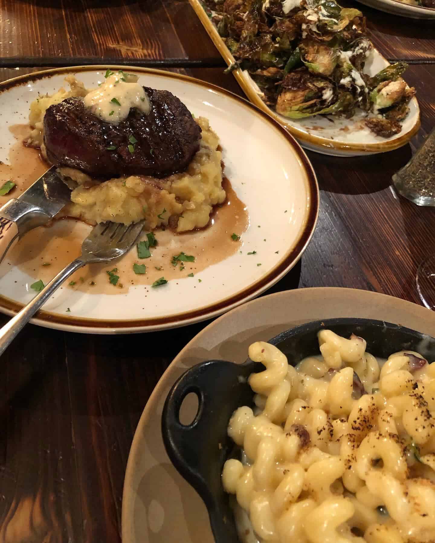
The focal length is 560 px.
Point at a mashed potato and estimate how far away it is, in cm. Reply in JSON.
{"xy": [140, 191], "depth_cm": 36.2}
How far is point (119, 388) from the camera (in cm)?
29.9
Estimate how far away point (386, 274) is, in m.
0.374
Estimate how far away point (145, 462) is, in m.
0.249
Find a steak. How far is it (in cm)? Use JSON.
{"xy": [118, 141], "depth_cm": 36.4}
